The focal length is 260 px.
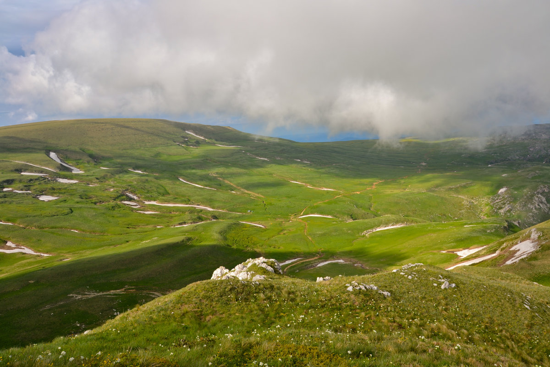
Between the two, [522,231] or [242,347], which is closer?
[242,347]

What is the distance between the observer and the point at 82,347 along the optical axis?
42.4 feet

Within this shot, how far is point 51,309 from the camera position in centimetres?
4641

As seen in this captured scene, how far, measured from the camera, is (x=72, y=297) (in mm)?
51188

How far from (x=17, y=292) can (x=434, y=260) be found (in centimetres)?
9291

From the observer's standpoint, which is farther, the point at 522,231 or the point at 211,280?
the point at 522,231

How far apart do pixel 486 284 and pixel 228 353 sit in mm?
30961

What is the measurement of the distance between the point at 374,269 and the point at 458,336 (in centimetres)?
4718

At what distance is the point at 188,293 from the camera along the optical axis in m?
26.2

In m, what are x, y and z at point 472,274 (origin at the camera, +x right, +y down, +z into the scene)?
(32.03, 14.73, 42.38)

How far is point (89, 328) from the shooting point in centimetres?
4094

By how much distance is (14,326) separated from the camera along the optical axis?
40969 millimetres

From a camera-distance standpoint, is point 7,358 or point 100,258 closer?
point 7,358

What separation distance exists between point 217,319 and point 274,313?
16.3 ft

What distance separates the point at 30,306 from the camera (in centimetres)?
4731

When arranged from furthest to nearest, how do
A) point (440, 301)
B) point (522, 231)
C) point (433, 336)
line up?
point (522, 231) → point (440, 301) → point (433, 336)

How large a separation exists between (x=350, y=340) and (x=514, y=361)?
9373 mm

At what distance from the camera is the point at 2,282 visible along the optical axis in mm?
57312

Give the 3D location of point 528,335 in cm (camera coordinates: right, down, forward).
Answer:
(2076, 1242, 2145)

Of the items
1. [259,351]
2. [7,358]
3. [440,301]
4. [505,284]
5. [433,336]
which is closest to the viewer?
[7,358]

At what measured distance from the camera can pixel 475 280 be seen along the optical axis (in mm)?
31562

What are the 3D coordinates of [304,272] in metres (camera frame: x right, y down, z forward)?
(7.67, 23.01, 67.88)

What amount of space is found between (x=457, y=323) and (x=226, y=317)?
1963cm
